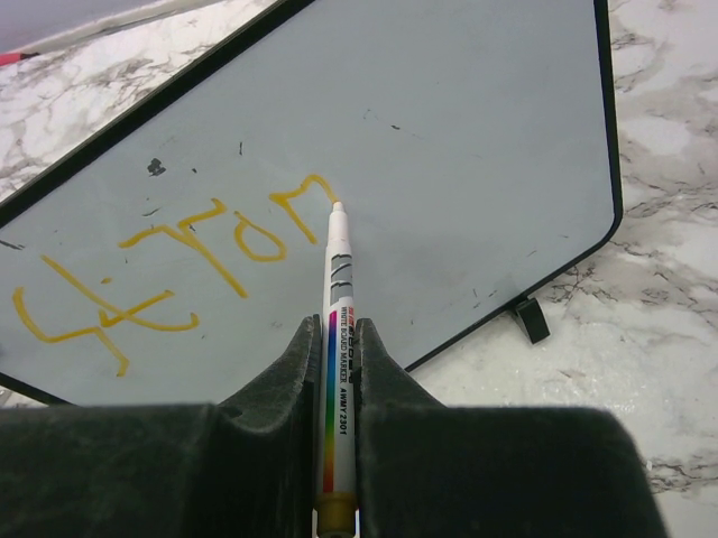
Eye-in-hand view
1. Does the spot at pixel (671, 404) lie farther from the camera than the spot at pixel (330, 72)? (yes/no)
yes
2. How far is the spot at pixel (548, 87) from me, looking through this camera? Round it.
18 centimetres
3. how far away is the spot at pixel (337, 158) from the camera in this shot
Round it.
17 centimetres
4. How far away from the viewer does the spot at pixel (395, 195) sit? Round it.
19 centimetres
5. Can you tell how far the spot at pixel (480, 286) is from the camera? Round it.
25 centimetres
